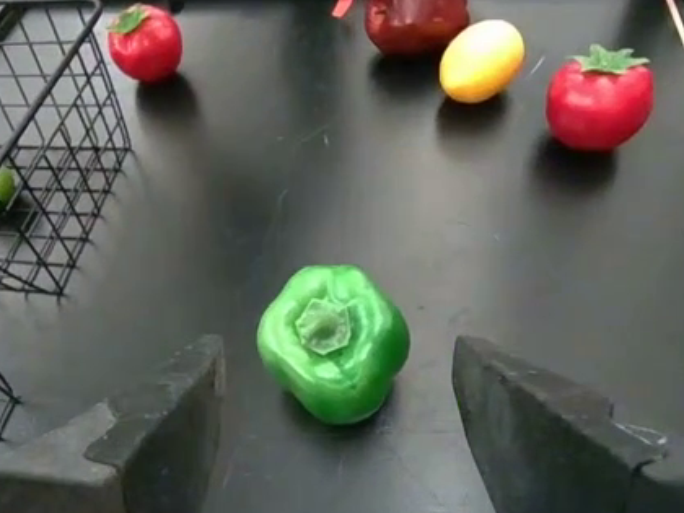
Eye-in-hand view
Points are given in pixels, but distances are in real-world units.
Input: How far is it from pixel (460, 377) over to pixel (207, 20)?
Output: 57.2cm
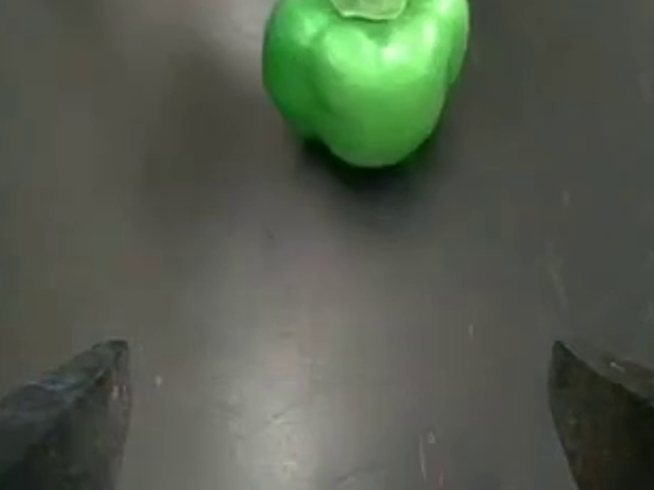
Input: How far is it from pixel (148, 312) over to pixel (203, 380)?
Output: 3.9cm
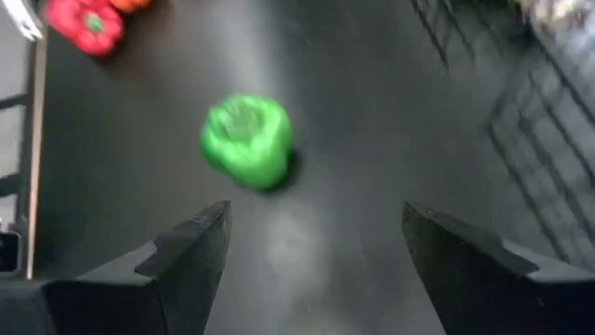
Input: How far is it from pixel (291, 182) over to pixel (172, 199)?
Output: 12.5cm
